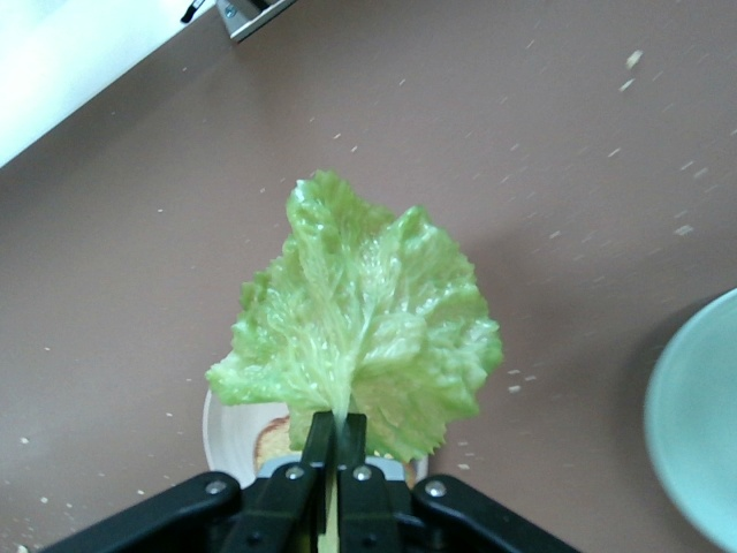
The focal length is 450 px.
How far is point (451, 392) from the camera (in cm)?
16.0
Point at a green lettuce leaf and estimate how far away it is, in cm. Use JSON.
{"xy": [366, 322], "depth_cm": 15.5}
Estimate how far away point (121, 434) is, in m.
0.461
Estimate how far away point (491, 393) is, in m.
0.347
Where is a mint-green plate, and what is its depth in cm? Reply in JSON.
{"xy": [692, 388], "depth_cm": 29.8}
